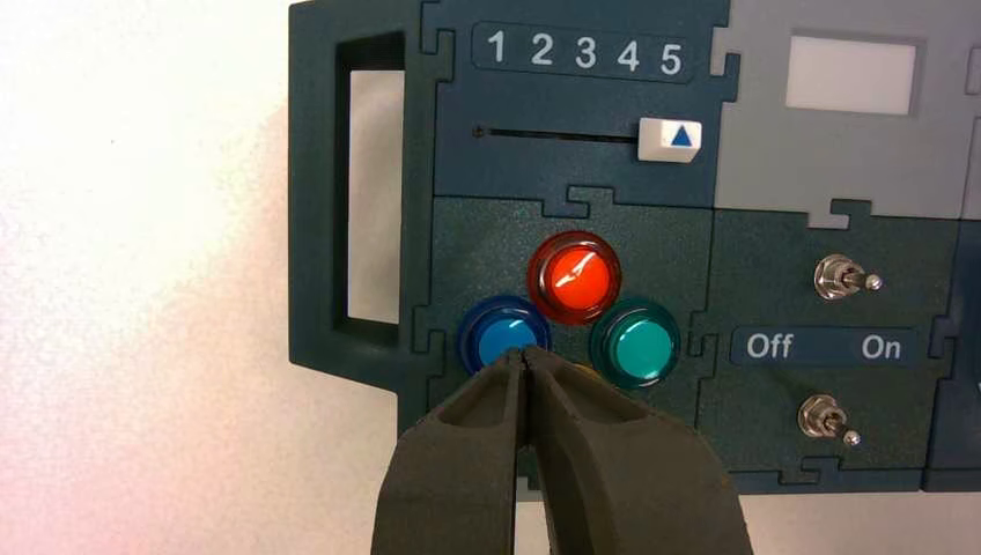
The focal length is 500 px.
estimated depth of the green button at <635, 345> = 17.0 centimeters
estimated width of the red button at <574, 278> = 3.3 centimeters
